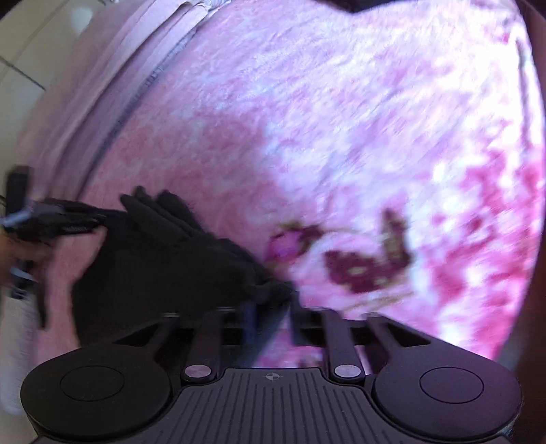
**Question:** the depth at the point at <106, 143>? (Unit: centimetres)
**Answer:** From the viewpoint of this photo, the point at <106, 143> is 49.0 cm away.

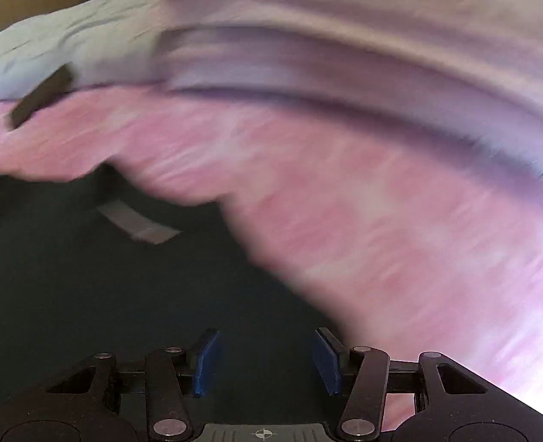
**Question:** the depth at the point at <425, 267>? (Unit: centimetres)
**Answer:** From the viewpoint of this photo, the point at <425, 267> is 26.2 cm away.

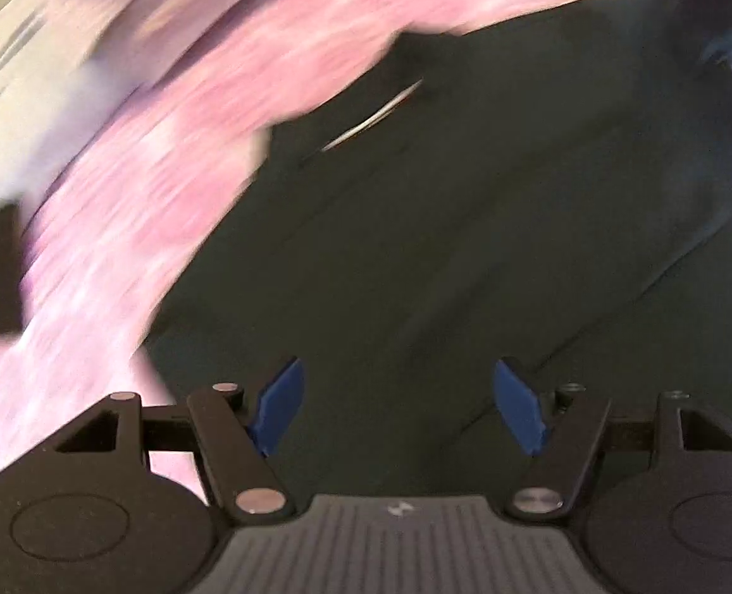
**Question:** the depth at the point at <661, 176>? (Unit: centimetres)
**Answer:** From the viewpoint of this photo, the point at <661, 176> is 26.5 cm away.

